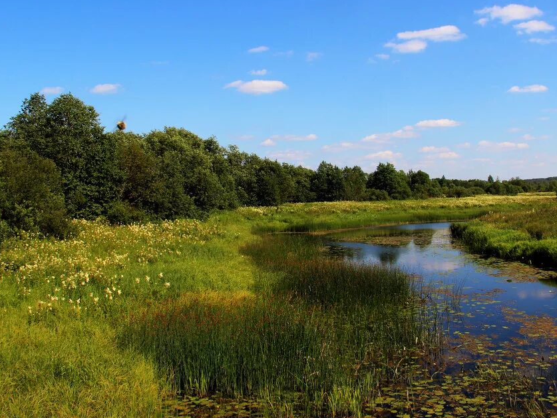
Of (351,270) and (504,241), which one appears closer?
(351,270)

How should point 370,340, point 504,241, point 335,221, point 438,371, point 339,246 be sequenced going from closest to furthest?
point 438,371
point 370,340
point 504,241
point 339,246
point 335,221

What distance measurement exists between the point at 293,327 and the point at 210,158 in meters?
59.7

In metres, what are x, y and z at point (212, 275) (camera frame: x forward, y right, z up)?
(14.84, -2.10, -2.14)

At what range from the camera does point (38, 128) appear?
95.0 ft

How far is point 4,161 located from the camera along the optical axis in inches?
805

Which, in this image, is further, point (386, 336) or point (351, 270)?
point (351, 270)

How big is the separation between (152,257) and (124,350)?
837 centimetres

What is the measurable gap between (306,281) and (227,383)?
7529 millimetres

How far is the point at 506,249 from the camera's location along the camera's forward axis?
22.1 metres

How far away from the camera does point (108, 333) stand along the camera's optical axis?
9198 mm

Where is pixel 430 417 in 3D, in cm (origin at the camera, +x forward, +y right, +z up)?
(650, 225, -306)

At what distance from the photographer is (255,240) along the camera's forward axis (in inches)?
1115

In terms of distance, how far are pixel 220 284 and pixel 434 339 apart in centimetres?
671

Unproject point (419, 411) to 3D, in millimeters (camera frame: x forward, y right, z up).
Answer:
(6710, 2148, -3059)

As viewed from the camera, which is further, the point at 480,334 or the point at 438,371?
the point at 480,334

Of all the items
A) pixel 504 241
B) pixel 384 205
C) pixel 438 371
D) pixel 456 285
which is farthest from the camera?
pixel 384 205

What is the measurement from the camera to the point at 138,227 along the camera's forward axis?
22.9m

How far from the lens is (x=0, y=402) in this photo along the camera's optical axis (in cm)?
619

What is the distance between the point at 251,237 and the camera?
1205 inches

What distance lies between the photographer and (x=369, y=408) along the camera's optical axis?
22.6 feet

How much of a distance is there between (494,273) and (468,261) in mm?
3612

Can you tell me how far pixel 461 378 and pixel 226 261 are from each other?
11.6 m
